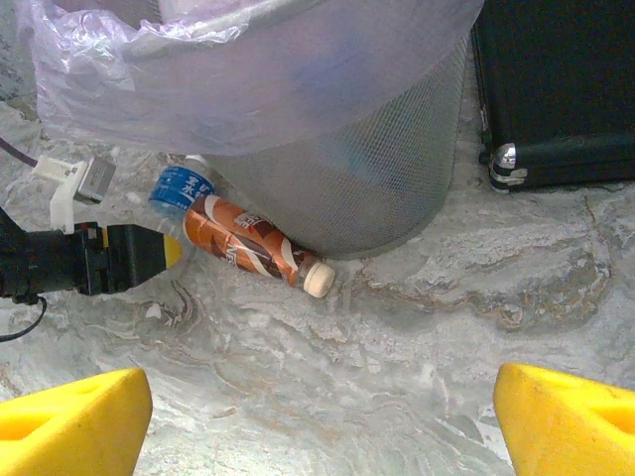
[request] Viewed in portrait after a clockwise quarter-turn, does the black box at pixel (555, 79) lie toward the bottom or top?
a) bottom
b) top
[reply] a
[request] If a wipe transition reveals the image starting from the left edge, is the gripper revealed before or after the brown bottle at pixel (247, 250)?
a) before
b) after
[reply] b
